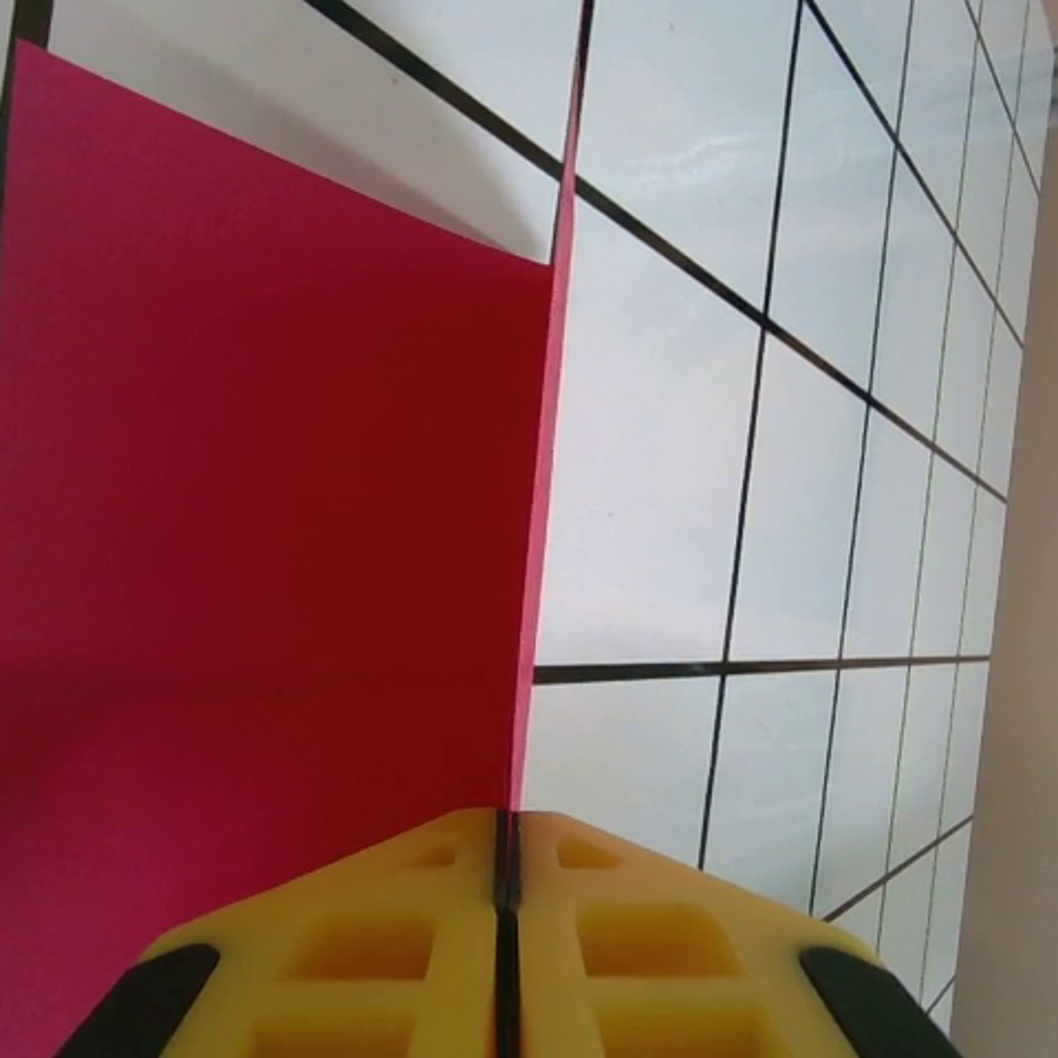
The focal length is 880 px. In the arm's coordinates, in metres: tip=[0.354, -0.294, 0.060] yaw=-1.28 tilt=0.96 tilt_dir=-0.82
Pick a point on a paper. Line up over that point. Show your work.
Paper: at (239, 554)
Where the gripper would land: (234, 755)
Error right in the image ≈ 0.001 m
Error up in the image ≈ 0.029 m
Image right, in the arm's axes = (cos(yaw), sin(yaw)) = (cos(-1.28), sin(-1.28)) = (0.287, -0.958)
Image up, in the arm's axes = (-sin(yaw), cos(yaw)) = (0.958, 0.287)
Move = error right · image right + error up · image up = 0.001 · (0.287, -0.958) + 0.029 · (0.958, 0.287) = (0.028, 0.007) m
Target = tip + move = (0.354, -0.294) + (0.028, 0.007) = (0.382, -0.287) m
Distance to move = √(0.028² + 0.007²) = 0.029 m
Lined up already (within 0.02 m)? 0.029 ≥ 0.02, so no
